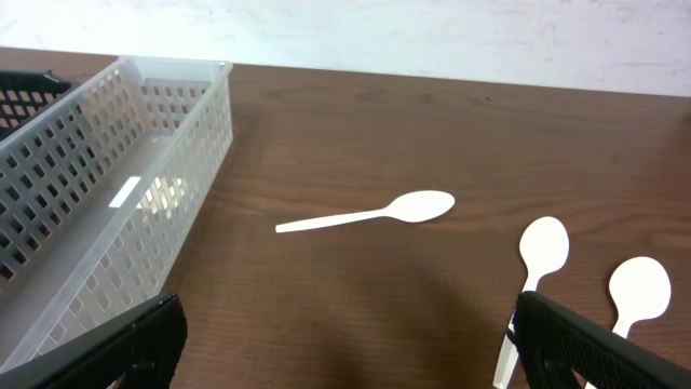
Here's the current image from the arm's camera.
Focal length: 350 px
Straight-line distance, gripper fingertips to the black basket at (32, 90)?
Answer:
39.7 cm.
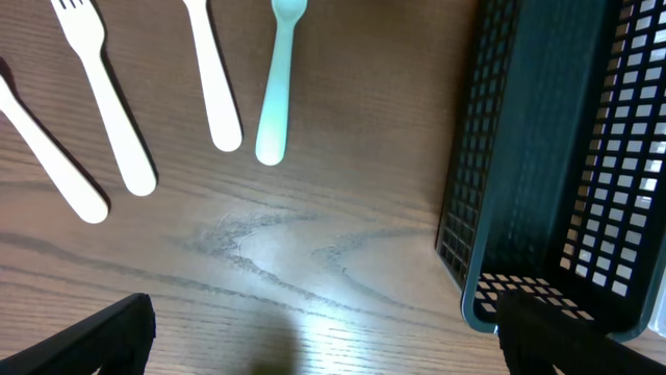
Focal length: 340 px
Straight-line distance, gripper fingertips to the fork at (79, 19)?
Answer:
27.4 cm.
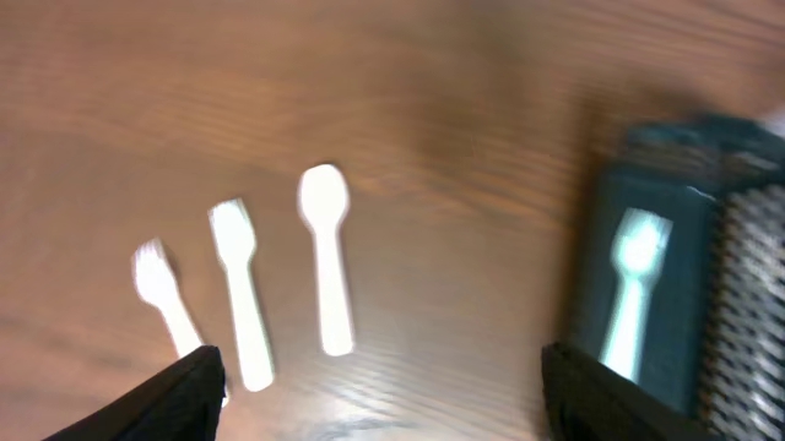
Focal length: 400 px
Straight-line distance, gripper fingertips to the fork at (644, 228)?
Answer:
31.1 cm.
